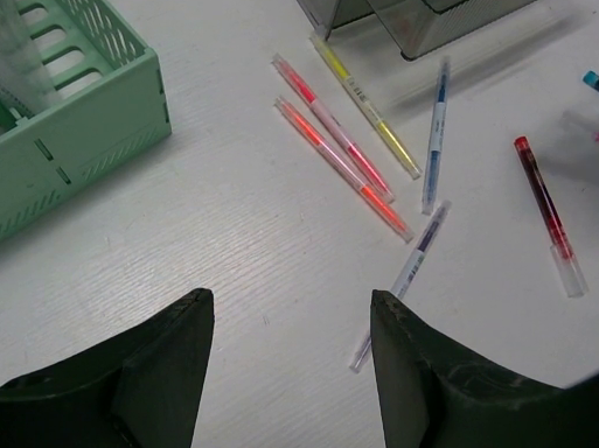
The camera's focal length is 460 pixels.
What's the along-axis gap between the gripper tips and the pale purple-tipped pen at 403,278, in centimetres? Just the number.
11.9
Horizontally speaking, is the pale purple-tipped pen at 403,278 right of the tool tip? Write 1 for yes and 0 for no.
1
